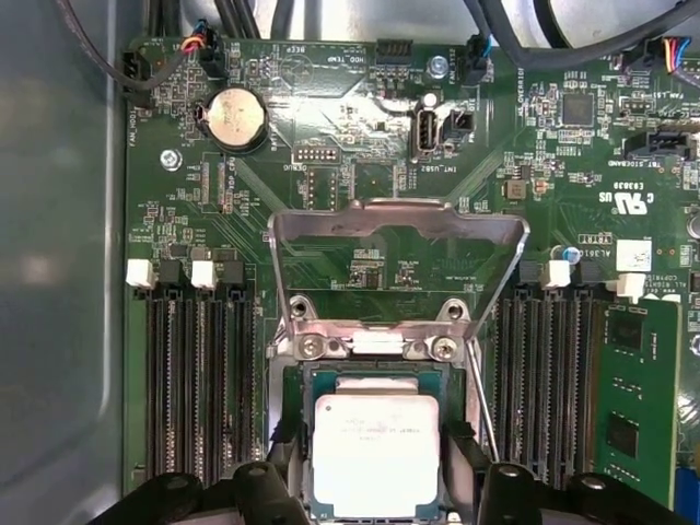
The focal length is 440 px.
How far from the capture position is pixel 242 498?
0.314ft

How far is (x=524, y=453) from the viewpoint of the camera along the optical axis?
155 mm

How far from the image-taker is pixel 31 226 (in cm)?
11.1

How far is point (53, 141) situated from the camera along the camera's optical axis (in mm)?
118

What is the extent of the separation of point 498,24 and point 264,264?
10.6 cm

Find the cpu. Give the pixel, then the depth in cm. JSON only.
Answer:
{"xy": [377, 454], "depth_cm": 15.2}

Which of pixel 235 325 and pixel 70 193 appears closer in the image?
pixel 70 193

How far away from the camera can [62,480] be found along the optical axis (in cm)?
12.5

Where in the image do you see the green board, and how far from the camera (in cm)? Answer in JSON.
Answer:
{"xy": [362, 121], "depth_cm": 15.5}

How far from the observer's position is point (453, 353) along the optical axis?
0.498 feet

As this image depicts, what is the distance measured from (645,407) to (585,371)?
0.076 ft

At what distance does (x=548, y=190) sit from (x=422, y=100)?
5.7cm

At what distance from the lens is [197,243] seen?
154 millimetres

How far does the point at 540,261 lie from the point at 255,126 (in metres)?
0.112

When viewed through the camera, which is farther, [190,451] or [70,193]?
[190,451]

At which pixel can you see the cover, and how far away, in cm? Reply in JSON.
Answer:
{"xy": [399, 216], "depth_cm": 9.6}

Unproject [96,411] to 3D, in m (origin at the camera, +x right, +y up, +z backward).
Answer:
(-0.083, -0.048, -0.142)

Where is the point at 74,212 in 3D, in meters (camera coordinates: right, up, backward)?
(-0.082, 0.016, -0.129)

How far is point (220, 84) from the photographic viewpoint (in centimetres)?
15.4
